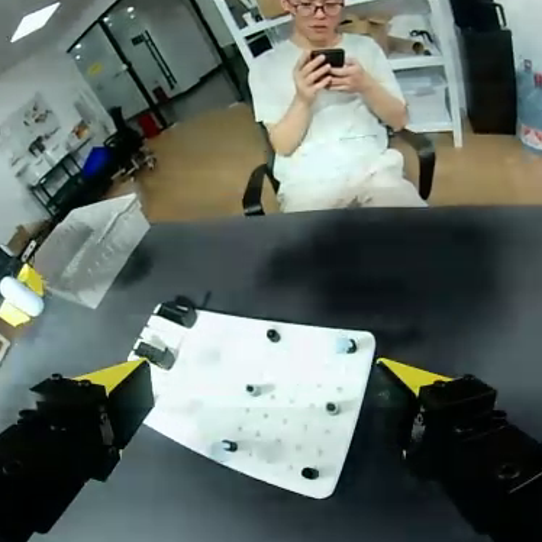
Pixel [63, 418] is 0.224 meters above the table.
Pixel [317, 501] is 0.000 meters above the table.
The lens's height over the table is 0.269 meters.
